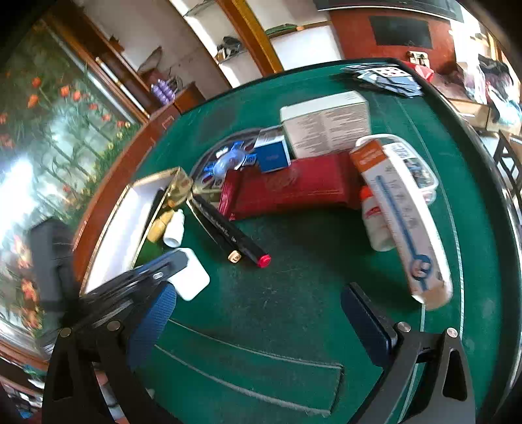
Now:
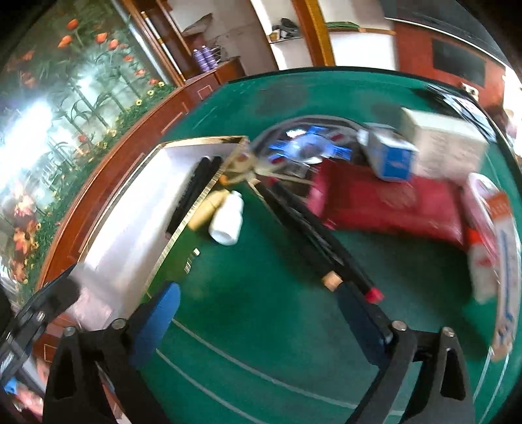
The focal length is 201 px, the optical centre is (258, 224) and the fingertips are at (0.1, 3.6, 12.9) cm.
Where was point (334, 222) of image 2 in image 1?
[236, 214]
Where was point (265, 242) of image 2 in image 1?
[197, 239]
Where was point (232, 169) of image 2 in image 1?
[177, 194]
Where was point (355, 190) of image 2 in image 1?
[247, 187]
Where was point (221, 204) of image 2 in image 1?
[169, 220]
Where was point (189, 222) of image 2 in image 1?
[147, 237]
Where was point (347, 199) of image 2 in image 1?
[241, 195]
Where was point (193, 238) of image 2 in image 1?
[156, 248]
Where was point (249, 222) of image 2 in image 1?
[188, 228]
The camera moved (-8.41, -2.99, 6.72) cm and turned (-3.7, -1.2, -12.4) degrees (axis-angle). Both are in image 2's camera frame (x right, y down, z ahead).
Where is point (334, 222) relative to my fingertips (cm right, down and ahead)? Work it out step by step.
In image 1: (236, 214)
Lens distortion: small
With the camera's turn undone = (236, 214) rotated by (3.7, 1.2, 12.4) degrees = (244, 197)
Parallax in x = 244 - 334 = -90 px
Pixels from centre = 244 - 258 = -14 px
Depth = (focal length × move right - pixels from centre × move ahead) / parallax = (201 × (-8.41) - (-14) × 6.72) / (-90) = (-1690.41 - (-94.08)) / (-90) = -1596.33 / (-90) = 17.7 cm
Right of the camera ≈ 7.1 cm
Down from the camera ≈ -0.1 cm
From the fingertips = (right, down, depth) - fingertips = (7.1, -0.1, 17.7) - (0.1, 3.6, 12.9) = (7.0, -3.7, 4.8) cm
Is that point where the fingertips would close? no
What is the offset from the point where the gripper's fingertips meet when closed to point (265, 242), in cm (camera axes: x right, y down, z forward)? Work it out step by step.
In image 1: (197, 239)
Lens distortion: small
With the camera's turn undone = (197, 239) rotated by (3.7, 1.2, 12.4) degrees = (201, 213)
Parallax in x = 201 - 265 = -64 px
Pixels from centre = 201 - 258 = -57 px
Depth = (focal length × move right - pixels from centre × move ahead) / parallax = (201 × (-8.41) - (-57) × 6.72) / (-64) = (-1690.41 - (-383.04)) / (-64) = -1307.37 / (-64) = 20.4 cm
Right of the camera = (x - centre x) × depth / focal length = (265 - 258) × 20.4 / 201 = 0.7 cm
Down from the camera = (y - centre y) × depth / focal length = (242 - 224) × 20.4 / 201 = 1.8 cm
From the fingertips = (right, down, depth) - fingertips = (0.7, 1.8, 20.4) - (0.1, 3.6, 12.9) = (0.6, -1.8, 7.5) cm
Is that point where the fingertips would close? no
